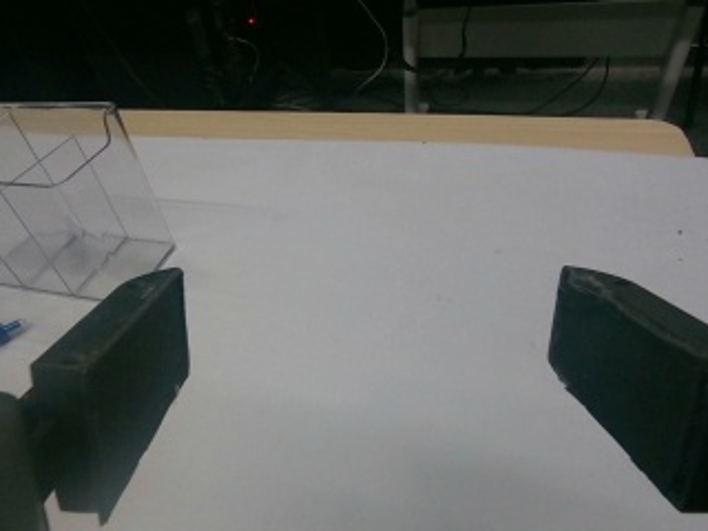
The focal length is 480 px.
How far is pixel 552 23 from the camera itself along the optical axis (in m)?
1.424

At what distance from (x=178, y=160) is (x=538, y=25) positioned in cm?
138.2

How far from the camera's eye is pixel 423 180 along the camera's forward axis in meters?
0.350

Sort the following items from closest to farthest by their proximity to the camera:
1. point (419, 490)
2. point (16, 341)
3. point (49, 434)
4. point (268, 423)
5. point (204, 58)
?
point (49, 434) < point (419, 490) < point (268, 423) < point (16, 341) < point (204, 58)

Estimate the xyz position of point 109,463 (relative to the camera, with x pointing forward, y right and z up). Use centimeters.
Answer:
(6.6, -3.5, -2.8)

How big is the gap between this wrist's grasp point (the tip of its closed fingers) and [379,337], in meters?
0.139

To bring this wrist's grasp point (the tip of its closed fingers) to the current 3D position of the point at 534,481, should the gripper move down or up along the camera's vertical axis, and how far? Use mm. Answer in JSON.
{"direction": "down", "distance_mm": 77}

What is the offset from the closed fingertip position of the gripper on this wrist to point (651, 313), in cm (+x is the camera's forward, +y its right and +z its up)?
(-3.4, 4.5, -0.1)

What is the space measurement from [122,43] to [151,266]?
1428 mm

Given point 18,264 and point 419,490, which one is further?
point 18,264

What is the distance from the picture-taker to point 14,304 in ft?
0.960

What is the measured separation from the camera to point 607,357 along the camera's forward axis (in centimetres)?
8.5

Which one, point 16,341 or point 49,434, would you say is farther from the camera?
point 16,341

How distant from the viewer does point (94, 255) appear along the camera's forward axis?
0.254 metres

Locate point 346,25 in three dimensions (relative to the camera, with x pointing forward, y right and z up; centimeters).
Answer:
(169.6, -3.0, 85.0)

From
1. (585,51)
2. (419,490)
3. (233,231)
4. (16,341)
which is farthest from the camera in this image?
(585,51)

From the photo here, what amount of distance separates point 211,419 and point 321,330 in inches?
2.78

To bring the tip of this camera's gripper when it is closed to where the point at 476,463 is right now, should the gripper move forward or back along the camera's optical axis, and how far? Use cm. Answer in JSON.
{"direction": "forward", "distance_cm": 8.4}

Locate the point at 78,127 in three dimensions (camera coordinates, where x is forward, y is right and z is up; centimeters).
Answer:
(26.2, -15.7, 7.9)

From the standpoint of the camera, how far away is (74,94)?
1466 millimetres

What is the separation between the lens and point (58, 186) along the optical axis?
22.3 cm

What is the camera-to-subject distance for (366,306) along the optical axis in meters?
0.265

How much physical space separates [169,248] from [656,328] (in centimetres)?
29.2

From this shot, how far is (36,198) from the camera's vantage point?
228 mm

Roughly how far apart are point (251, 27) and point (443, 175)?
1865 mm

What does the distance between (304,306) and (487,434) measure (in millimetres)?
116

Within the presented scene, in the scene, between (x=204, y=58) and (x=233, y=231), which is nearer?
(x=233, y=231)
